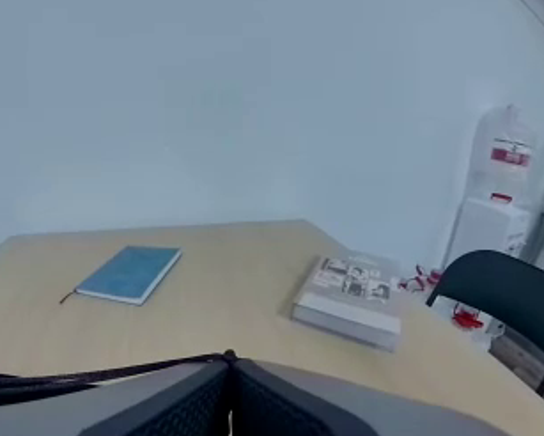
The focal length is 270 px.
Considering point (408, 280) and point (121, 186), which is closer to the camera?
point (121, 186)

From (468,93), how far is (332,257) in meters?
1.224

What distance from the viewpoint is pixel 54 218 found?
672mm

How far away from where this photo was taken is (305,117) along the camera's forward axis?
876mm

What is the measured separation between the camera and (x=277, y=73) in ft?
2.608

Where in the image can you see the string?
(62, 381)

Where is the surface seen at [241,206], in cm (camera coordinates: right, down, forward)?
(-10.0, -3.9, 88.6)

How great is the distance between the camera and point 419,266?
1.295 m

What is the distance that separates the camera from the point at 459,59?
104.8 cm

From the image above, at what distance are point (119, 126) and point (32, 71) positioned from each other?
31.6 centimetres

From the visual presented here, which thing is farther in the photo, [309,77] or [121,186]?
[309,77]

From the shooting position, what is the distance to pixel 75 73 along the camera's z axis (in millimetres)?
583

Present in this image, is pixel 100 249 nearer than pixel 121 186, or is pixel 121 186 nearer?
pixel 100 249

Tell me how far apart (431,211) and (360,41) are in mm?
839

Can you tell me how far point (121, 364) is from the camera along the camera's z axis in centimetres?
29.6

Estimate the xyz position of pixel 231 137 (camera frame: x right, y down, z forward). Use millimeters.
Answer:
(-124, -252, 807)

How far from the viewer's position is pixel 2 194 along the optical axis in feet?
1.924

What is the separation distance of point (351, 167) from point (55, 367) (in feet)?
3.363
